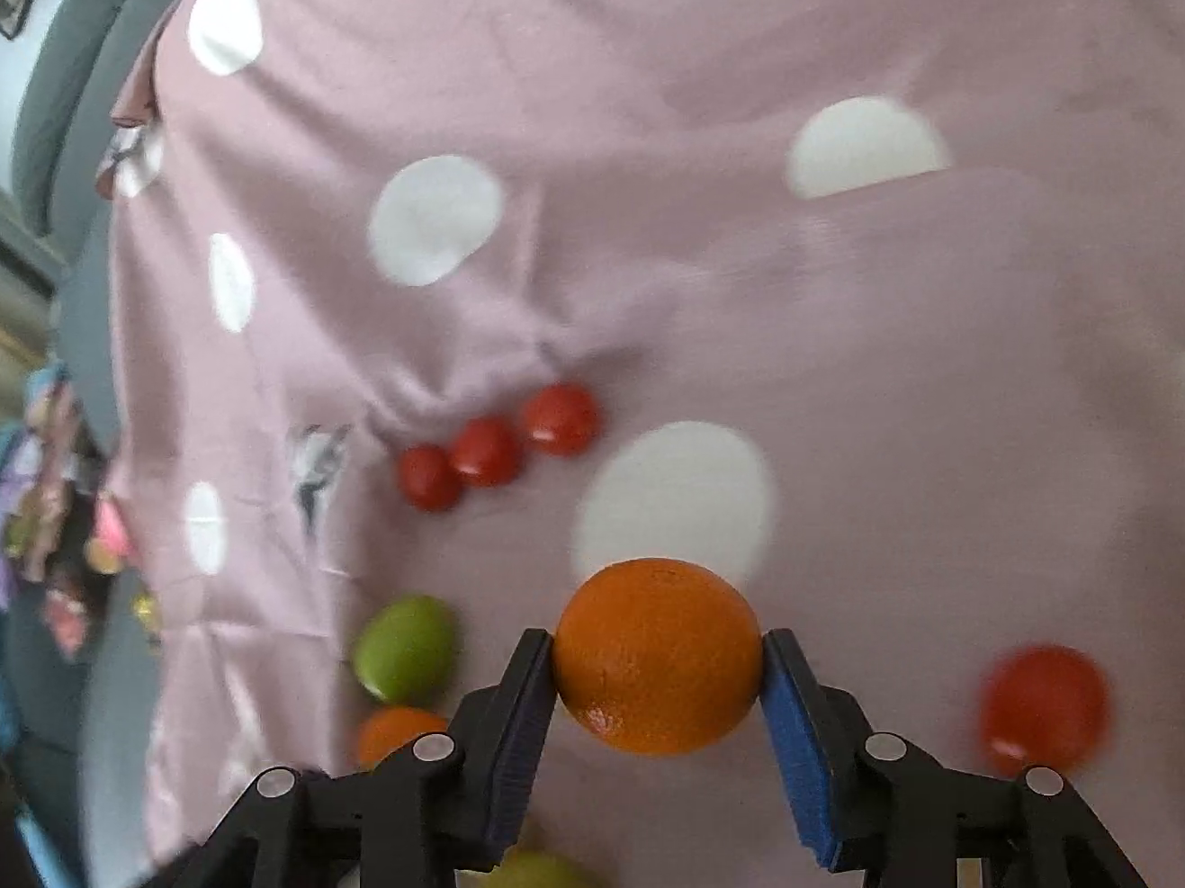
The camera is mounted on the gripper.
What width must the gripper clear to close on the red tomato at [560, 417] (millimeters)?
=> 28 mm
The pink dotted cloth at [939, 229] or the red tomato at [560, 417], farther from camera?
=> The red tomato
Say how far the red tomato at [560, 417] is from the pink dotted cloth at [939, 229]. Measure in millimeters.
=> 145 mm
